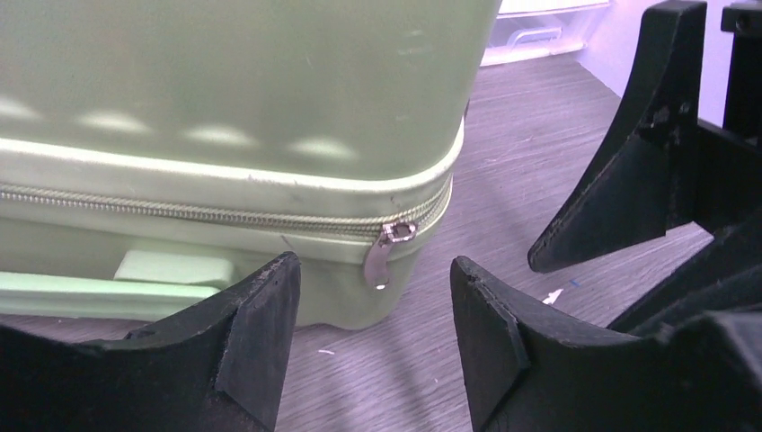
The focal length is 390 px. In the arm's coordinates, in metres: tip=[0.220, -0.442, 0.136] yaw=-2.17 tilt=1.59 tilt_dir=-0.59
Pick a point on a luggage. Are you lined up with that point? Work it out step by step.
Luggage: at (231, 134)
Going straight down, the gripper lands at: (374, 265)
Error right in the picture ≈ -0.051 m
Error up in the picture ≈ 0.009 m
Picture right, in the arm's axes = (cos(yaw), sin(yaw)) = (cos(-2.17), sin(-2.17)) = (-0.564, -0.826)
Picture up, in the arm's axes = (-sin(yaw), cos(yaw)) = (0.826, -0.564)
Move = error right × picture right + error up × picture up = -0.051 × (-0.564, -0.826) + 0.009 × (0.826, -0.564) = (0.036, 0.037) m
New position = tip + move = (0.220, -0.442) + (0.036, 0.037) = (0.256, -0.405) m
Distance to move = √(0.036² + 0.037²) = 0.052 m
Lined up (within 0.02 m)? 0.052 ≥ 0.02, so no
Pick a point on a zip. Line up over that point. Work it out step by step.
Zip: at (390, 229)
Going straight down, the gripper lands at: (374, 265)
Error right in the picture ≈ 0.003 m
Error up in the picture ≈ 0.006 m
Picture right, in the arm's axes = (cos(yaw), sin(yaw)) = (cos(-2.17), sin(-2.17)) = (-0.564, -0.826)
Picture up, in the arm's axes = (-sin(yaw), cos(yaw)) = (0.826, -0.564)
Move = error right × picture right + error up × picture up = 0.003 × (-0.564, -0.826) + 0.006 × (0.826, -0.564) = (0.003, -0.006) m
New position = tip + move = (0.220, -0.442) + (0.003, -0.006) = (0.223, -0.448) m
Distance to move = √(0.003² + (-0.006)²) = 0.007 m
Lined up to begin with (within 0.02 m)? 0.007 < 0.02, so yes
